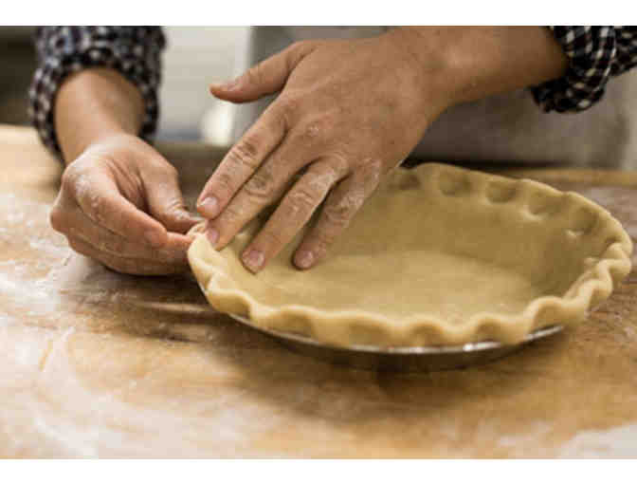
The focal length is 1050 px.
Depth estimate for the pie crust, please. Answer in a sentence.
From the viewpoint of this photo, the pie crust is 26.4in away.

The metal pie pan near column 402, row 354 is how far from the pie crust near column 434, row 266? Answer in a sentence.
The actual distance between the pie crust near column 434, row 266 and the metal pie pan near column 402, row 354 is close to 5.1in.

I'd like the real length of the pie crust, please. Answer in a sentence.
The span of the pie crust along its longest direction is 10.5in.

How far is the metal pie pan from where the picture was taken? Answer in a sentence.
The z-distance from the camera to the metal pie pan is 21.8in.

